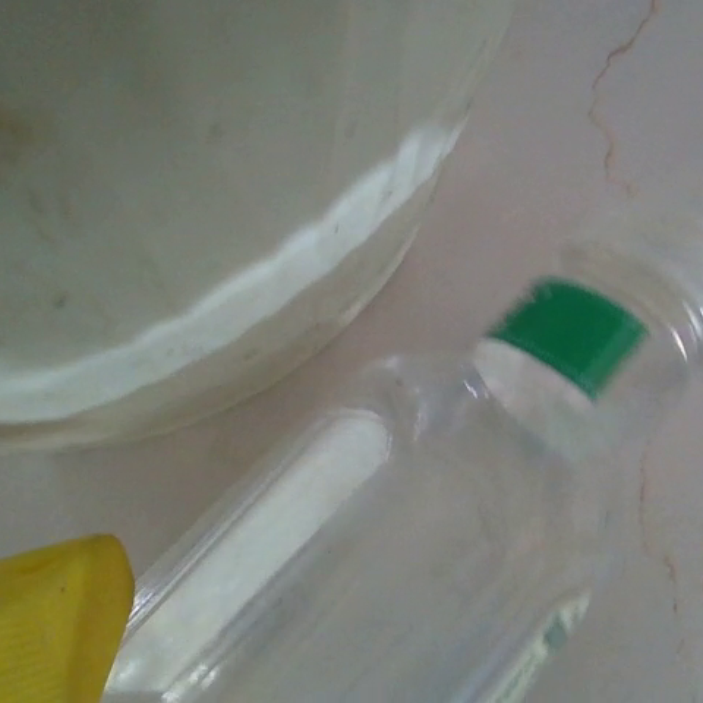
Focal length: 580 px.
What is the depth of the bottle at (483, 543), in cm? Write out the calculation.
Physical size ~ 8.3 cm
Edge pixels: (347, 393), (567, 635)
Size in the image = sqrt((567 - 347)**2 + (635 - 393)**2) = 327 px
Distance from the camera = focal length * physical size / size in the image = 580 * 8.3 / 327 = 14.7 cm
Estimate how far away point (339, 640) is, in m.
0.14
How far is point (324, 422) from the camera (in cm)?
15.1
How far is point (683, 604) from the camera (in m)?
0.15
